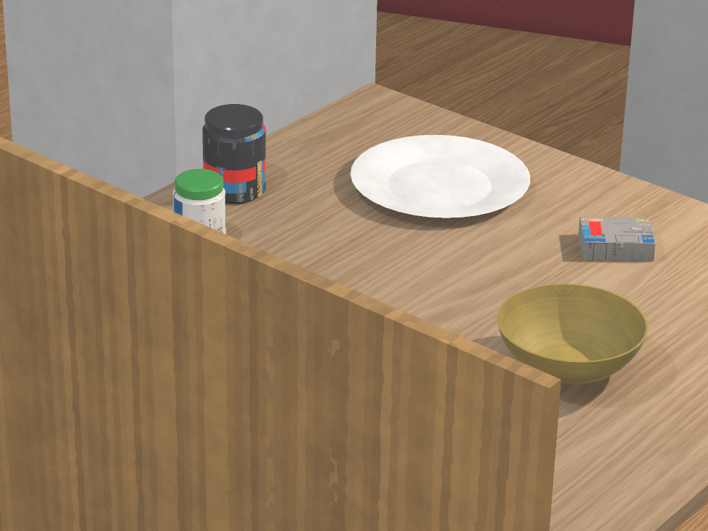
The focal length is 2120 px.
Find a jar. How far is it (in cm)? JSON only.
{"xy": [236, 150], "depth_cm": 290.0}
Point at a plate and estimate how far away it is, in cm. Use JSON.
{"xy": [440, 176], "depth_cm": 302.1}
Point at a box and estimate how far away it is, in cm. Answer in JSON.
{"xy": [616, 239], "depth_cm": 282.1}
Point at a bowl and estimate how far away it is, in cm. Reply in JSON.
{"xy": [572, 330], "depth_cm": 264.4}
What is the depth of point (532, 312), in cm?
263.8
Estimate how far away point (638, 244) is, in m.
2.815
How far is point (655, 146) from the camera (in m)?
4.187
